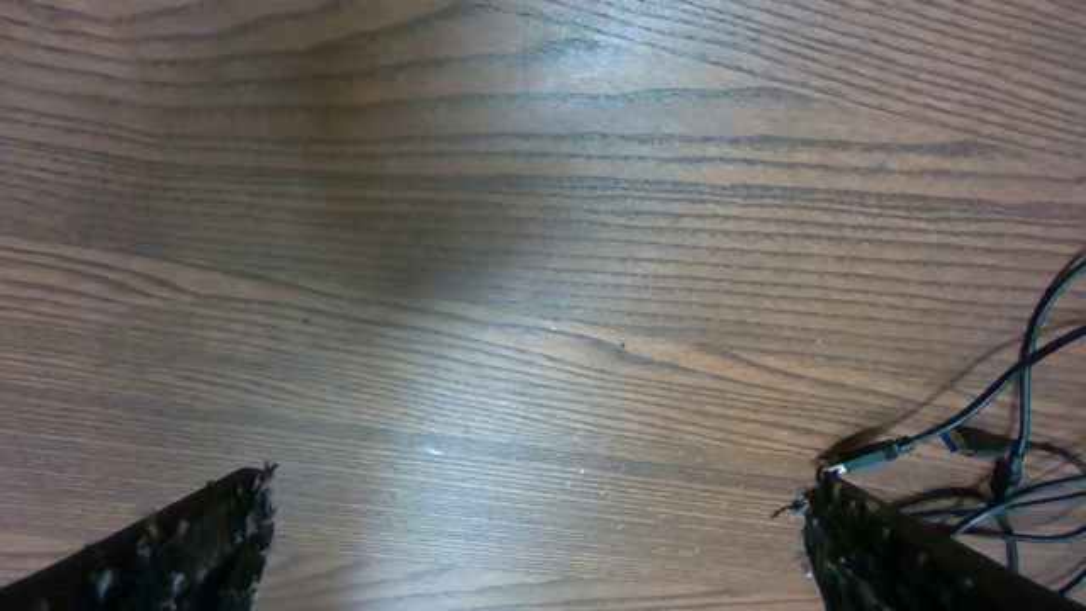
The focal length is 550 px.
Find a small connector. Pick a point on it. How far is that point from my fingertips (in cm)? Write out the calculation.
Where the fingertips would meet: pixel (539, 502), depth ≈ 9.5 cm
Small connector: pixel (879, 452), depth ≈ 30.8 cm
Ahead = object depth - fingertip depth = 30.8 - 9.5 = 21.3 cm
Right of the fingertips ≈ 18.9 cm
Down from the fingertips ≈ 4.8 cm
Distance = sqrt(ahead^2 + right^2 + down^2) = sqrt(21.3^2 + 18.9^2 + 4.8^2) = 28.9 cm
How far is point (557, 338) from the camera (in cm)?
26.2
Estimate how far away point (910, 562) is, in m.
0.07
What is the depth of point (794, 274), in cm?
26.1
